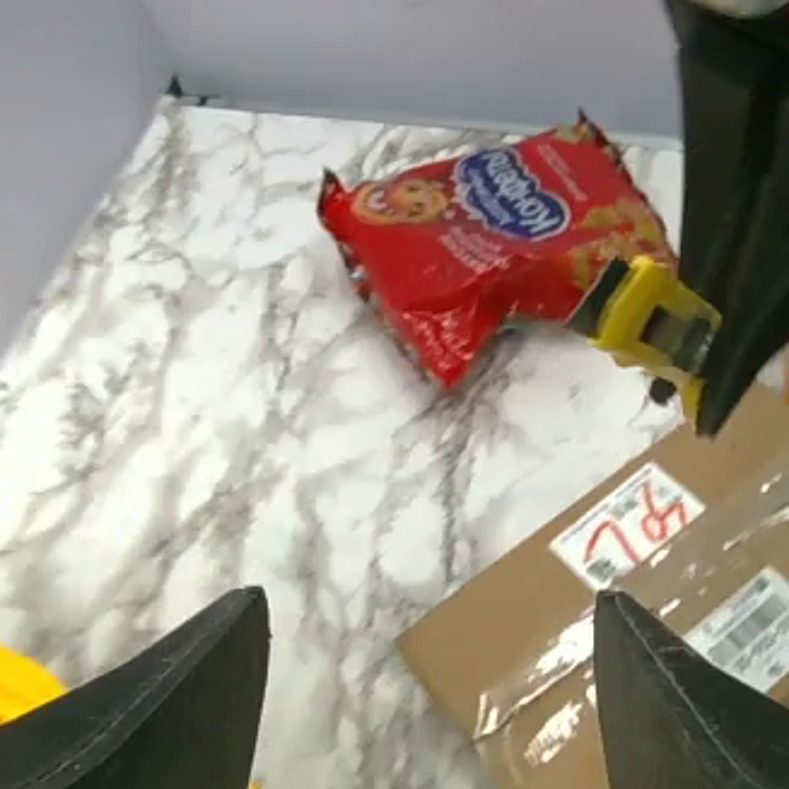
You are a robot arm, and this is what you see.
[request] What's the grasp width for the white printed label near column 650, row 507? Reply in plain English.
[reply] Probably around 4.1 cm.
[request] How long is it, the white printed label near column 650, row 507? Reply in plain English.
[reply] Approximately 7.3 cm.
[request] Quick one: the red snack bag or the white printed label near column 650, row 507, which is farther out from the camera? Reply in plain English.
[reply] The red snack bag is farther.
